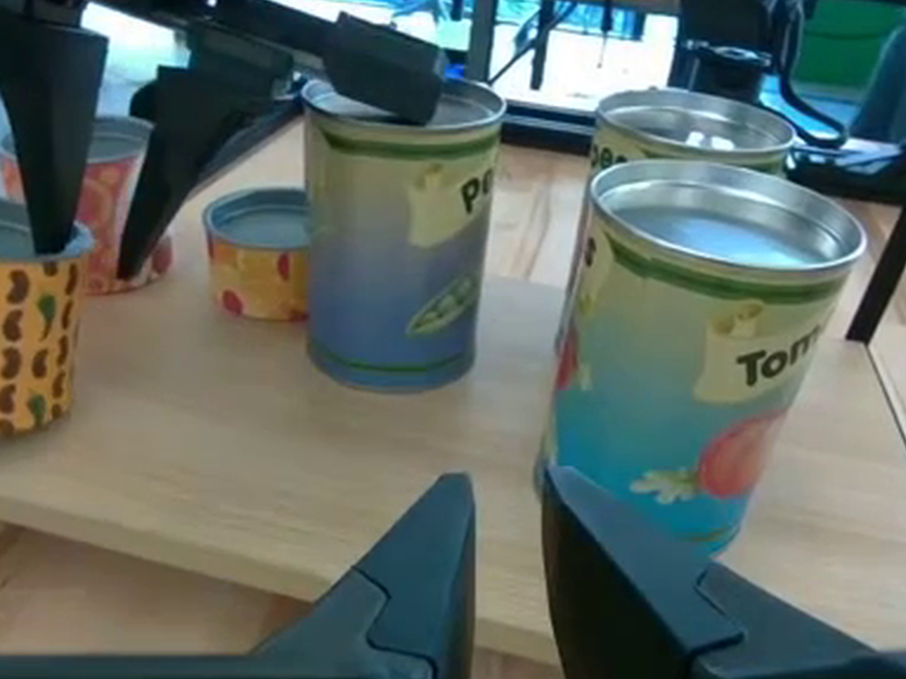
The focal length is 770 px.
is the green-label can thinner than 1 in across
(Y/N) N
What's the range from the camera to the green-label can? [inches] 10.0 in
